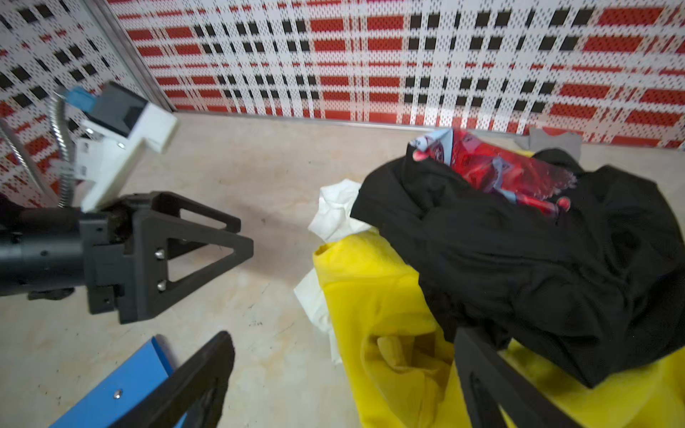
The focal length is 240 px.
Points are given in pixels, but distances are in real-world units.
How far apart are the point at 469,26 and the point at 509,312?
45.4 cm

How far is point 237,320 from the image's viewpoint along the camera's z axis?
0.292 metres

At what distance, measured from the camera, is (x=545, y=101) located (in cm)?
45.8

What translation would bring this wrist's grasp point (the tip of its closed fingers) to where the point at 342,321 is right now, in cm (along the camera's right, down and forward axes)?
(-0.2, 4.8, 12.8)

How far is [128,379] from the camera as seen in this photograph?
249mm

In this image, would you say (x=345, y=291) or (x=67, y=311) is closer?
(x=345, y=291)

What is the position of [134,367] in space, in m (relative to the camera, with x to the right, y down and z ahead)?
(-0.226, 0.159, 0.255)

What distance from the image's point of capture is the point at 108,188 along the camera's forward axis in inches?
6.39

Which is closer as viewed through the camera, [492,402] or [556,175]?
[492,402]

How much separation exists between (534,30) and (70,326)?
790 mm

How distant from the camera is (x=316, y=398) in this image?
0.776 ft

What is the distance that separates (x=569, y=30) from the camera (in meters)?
0.382

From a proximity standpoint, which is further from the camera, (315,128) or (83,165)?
(315,128)

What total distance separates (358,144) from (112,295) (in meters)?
0.425

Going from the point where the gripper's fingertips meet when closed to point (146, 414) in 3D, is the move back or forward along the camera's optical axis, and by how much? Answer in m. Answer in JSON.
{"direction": "back", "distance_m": 0.034}

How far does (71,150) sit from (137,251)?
78mm

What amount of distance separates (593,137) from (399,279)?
530 mm

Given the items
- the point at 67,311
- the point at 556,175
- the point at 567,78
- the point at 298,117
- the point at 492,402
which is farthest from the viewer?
the point at 298,117

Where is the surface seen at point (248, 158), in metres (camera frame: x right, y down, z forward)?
(-0.204, -0.098, 0.502)

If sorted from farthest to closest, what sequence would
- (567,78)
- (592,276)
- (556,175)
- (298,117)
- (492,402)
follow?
1. (298,117)
2. (567,78)
3. (556,175)
4. (592,276)
5. (492,402)

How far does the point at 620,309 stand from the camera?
14.5 centimetres

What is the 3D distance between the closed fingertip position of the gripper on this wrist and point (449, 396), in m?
0.111

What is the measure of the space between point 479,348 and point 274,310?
264 millimetres

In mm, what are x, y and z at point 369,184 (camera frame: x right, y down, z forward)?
(24, -24, 252)

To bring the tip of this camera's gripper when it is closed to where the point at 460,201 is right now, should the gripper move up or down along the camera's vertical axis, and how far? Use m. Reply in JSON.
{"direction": "up", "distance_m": 0.056}

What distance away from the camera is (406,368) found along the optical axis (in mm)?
172

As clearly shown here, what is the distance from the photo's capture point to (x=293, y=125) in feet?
1.862
